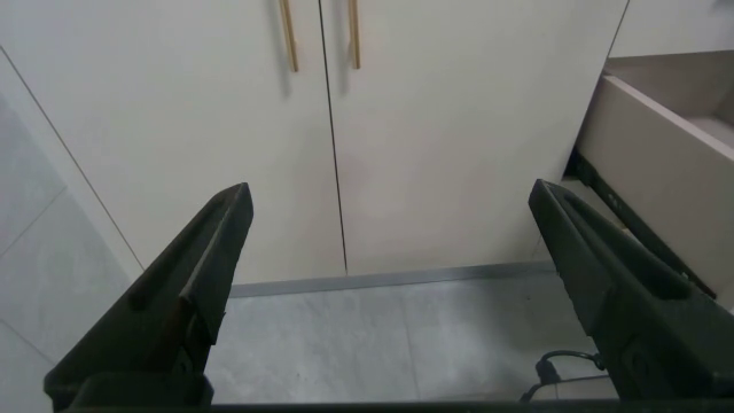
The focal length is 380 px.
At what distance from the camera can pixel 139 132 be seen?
555 millimetres

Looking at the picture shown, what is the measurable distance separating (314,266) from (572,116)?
54.2 centimetres

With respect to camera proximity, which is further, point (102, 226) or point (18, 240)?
point (102, 226)

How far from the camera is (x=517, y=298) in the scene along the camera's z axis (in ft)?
2.856

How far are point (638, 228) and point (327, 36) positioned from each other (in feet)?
1.617

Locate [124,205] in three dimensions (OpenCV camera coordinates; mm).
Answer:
(-410, -9, 642)

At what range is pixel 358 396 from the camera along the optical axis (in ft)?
2.363

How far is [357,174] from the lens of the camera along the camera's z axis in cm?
63.3

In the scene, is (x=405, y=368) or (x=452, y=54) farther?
(x=405, y=368)

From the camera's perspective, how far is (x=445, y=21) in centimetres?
48.2

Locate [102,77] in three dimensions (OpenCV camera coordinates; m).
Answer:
(-0.349, -0.179, 0.500)

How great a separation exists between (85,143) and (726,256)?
2.751 ft

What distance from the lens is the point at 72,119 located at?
0.535m

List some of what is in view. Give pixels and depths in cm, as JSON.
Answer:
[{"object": "cupboard doors", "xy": [459, 115], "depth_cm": 57.2}]

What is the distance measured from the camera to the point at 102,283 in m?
0.678

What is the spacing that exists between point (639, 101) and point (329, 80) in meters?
0.411

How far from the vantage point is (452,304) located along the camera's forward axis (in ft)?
2.847

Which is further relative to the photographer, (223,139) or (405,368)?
(405,368)
